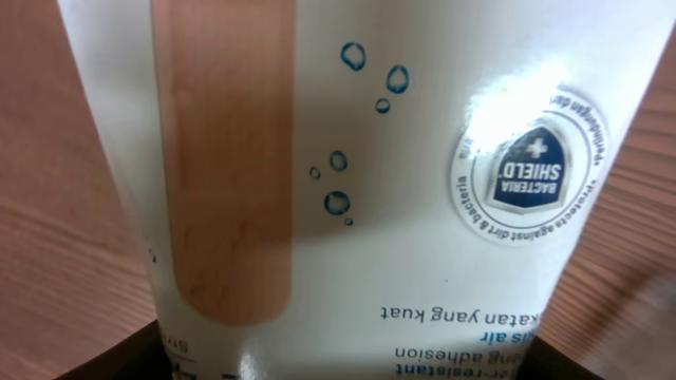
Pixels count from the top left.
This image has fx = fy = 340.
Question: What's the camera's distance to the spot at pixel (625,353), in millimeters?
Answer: Somewhere near 262 mm.

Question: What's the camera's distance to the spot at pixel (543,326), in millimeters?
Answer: Somewhere near 258 mm.

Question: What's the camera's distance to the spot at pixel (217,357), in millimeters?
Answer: Somewhere near 62 mm.

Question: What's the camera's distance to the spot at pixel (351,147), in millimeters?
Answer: Somewhere near 51 mm.

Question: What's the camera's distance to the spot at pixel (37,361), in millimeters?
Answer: Somewhere near 276 mm.

